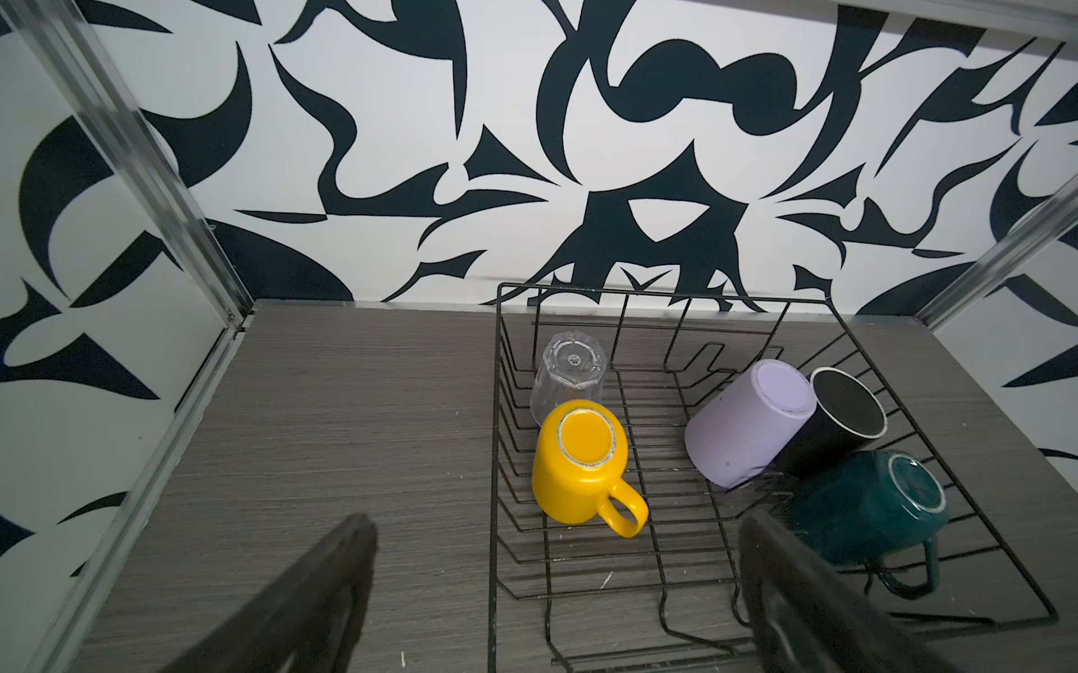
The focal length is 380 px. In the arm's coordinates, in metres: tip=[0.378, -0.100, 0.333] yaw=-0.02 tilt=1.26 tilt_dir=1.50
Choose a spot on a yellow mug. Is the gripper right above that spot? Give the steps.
Yellow mug: pixel (581, 454)
Going straight down, the gripper lands at: (498, 665)
Gap right in the image ≈ 0.053 m
Gap up in the image ≈ 0.116 m
Image right, in the arm's axes = (cos(yaw), sin(yaw)) = (cos(-0.02), sin(-0.02)) = (1.000, -0.020)
Image up, in the arm's axes = (-sin(yaw), cos(yaw)) = (0.020, 1.000)
Move = gap right × image right + gap up × image up = 0.053 × (1.000, -0.020) + 0.116 × (0.020, 1.000) = (0.055, 0.115) m
Target = tip + move = (0.378, -0.100) + (0.055, 0.115) = (0.433, 0.015) m
Distance to move = √(0.055² + 0.115²) = 0.127 m
Lined up (within 0.02 m)? 0.127 ≥ 0.02, so no
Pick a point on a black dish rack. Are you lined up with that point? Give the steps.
Black dish rack: pixel (638, 604)
Going straight down, the gripper lands at: (498, 665)
Gap right in the image ≈ 0.126 m
Gap up in the image ≈ 0.043 m
Image right, in the arm's axes = (cos(yaw), sin(yaw)) = (cos(-0.02), sin(-0.02)) = (1.000, -0.020)
Image up, in the arm's axes = (-sin(yaw), cos(yaw)) = (0.020, 1.000)
Move = gap right × image right + gap up × image up = 0.126 × (1.000, -0.020) + 0.043 × (0.020, 1.000) = (0.127, 0.040) m
Target = tip + move = (0.378, -0.100) + (0.127, 0.040) = (0.505, -0.060) m
Distance to move = √(0.127² + 0.040²) = 0.133 m
Lined up (within 0.02 m)? 0.133 ≥ 0.02, so no
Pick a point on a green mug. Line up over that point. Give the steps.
Green mug: pixel (870, 508)
Going straight down, the gripper lands at: (498, 665)
Gap right in the image ≈ 0.309 m
Gap up in the image ≈ 0.092 m
Image right, in the arm's axes = (cos(yaw), sin(yaw)) = (cos(-0.02), sin(-0.02)) = (1.000, -0.020)
Image up, in the arm's axes = (-sin(yaw), cos(yaw)) = (0.020, 1.000)
Move = gap right × image right + gap up × image up = 0.309 × (1.000, -0.020) + 0.092 × (0.020, 1.000) = (0.311, 0.086) m
Target = tip + move = (0.378, -0.100) + (0.311, 0.086) = (0.689, -0.014) m
Distance to move = √(0.311² + 0.086²) = 0.323 m
Already lined up (within 0.02 m)? 0.323 ≥ 0.02, so no
